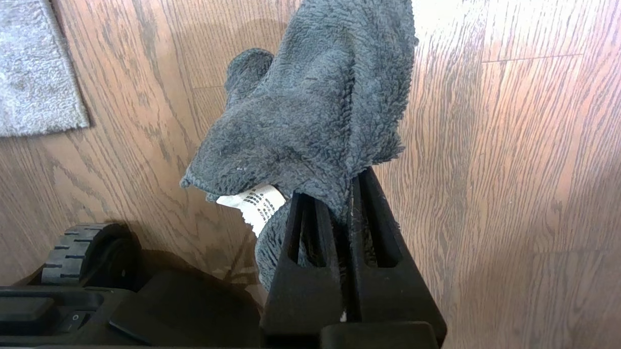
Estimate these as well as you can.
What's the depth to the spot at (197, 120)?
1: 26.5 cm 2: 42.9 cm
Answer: 2
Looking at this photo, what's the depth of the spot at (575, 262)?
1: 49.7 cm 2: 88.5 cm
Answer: 1
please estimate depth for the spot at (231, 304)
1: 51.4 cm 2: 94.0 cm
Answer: 1
